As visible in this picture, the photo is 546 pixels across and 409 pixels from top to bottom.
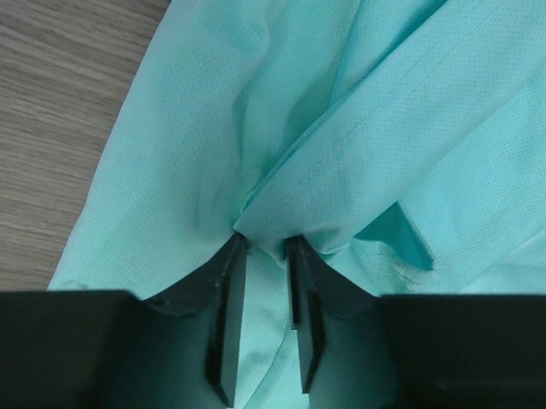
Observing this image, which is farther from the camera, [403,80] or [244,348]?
[244,348]

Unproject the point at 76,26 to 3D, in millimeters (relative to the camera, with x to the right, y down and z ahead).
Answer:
(-68, -61, 114)

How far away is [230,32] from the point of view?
114 mm

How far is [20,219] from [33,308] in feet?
0.414

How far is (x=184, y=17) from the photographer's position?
0.110 metres

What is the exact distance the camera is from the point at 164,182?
13.0 cm

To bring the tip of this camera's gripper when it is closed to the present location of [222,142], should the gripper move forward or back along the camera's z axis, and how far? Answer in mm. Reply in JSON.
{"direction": "back", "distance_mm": 19}

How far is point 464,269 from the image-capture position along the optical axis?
0.544 ft

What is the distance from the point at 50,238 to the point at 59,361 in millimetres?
130

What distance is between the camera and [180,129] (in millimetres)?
124

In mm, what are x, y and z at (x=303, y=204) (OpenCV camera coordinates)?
(12, 0, 135)

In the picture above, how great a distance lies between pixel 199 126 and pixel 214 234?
0.155 feet

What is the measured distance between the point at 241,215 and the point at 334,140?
0.158ft

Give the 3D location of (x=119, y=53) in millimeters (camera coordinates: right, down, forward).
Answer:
(-56, -54, 119)

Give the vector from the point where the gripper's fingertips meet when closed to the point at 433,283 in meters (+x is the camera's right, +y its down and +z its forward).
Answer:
(0.083, 0.022, 0.018)

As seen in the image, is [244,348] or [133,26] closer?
[133,26]

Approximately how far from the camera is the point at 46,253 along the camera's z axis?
0.140m

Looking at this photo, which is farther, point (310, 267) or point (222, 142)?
point (222, 142)

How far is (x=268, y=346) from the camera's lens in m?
0.169

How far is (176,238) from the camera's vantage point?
0.461ft

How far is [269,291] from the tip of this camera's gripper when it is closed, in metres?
0.028

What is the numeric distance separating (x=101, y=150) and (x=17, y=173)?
0.033 meters

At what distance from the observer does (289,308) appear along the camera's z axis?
15.1 cm

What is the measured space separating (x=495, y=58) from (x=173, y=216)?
0.136 m

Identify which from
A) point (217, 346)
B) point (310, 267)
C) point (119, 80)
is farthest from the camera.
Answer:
point (119, 80)

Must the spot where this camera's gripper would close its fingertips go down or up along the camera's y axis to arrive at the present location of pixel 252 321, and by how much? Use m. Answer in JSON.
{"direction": "down", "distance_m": 0.040}

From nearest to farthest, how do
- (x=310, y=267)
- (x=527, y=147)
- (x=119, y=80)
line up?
1. (x=310, y=267)
2. (x=119, y=80)
3. (x=527, y=147)
